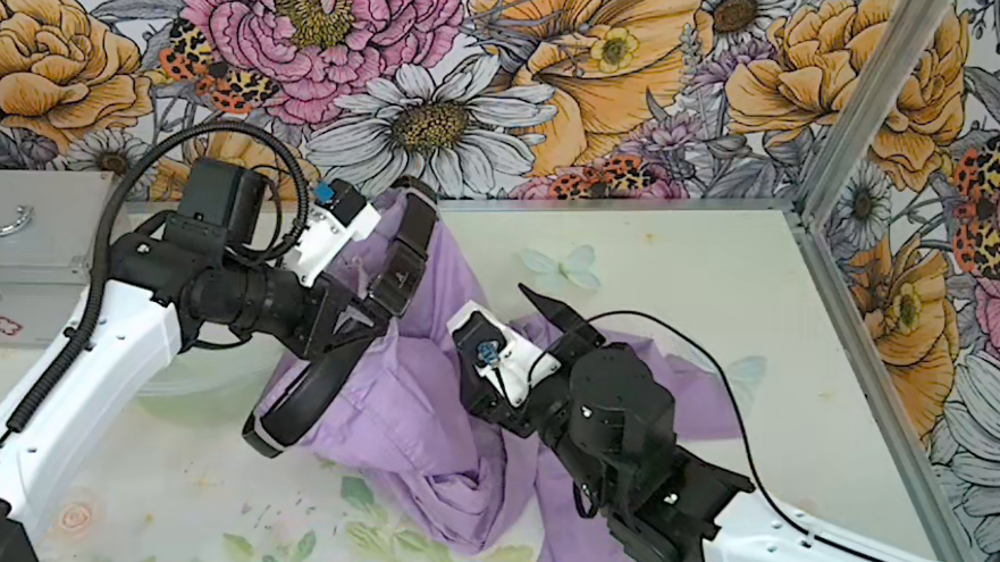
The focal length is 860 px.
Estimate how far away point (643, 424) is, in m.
0.582
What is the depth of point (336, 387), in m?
0.779
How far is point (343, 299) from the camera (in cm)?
71.0
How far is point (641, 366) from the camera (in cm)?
61.5
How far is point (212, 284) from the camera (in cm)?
61.8
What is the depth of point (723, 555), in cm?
57.0
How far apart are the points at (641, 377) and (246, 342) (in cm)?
32.0
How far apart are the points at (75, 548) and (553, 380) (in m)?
0.547
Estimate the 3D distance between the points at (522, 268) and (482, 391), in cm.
47.5
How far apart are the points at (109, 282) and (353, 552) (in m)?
0.470
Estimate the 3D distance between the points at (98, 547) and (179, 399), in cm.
20.0
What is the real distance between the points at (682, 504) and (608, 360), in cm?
11.2
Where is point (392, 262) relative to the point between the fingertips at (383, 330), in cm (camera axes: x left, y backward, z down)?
-0.9, -1.3, -6.3
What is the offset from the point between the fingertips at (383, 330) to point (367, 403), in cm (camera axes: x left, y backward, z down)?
1.5, 1.9, 6.4
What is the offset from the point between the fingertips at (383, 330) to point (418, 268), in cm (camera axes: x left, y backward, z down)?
-3.4, -3.4, -5.8
